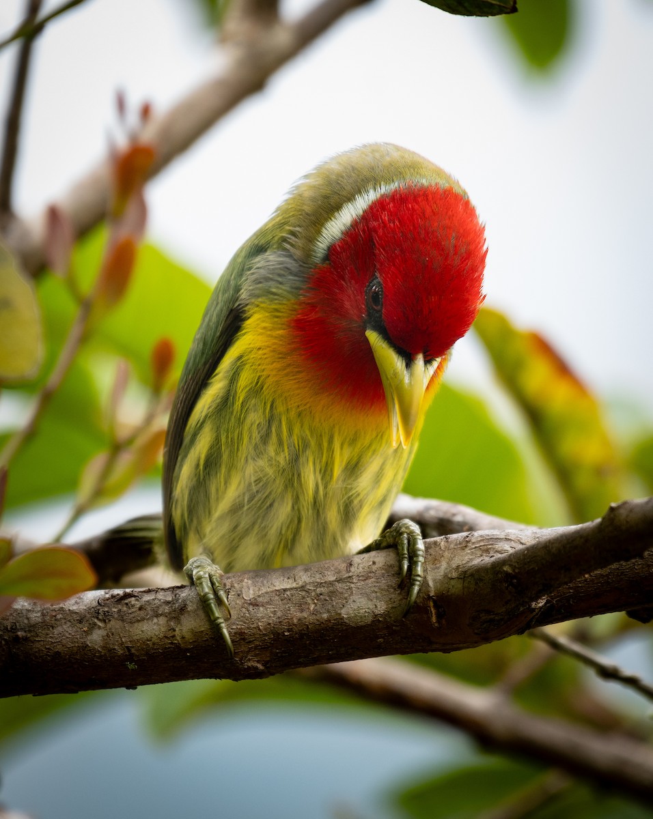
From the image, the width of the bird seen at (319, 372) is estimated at 2.0 in.
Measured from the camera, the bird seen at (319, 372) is 9.8 in away.
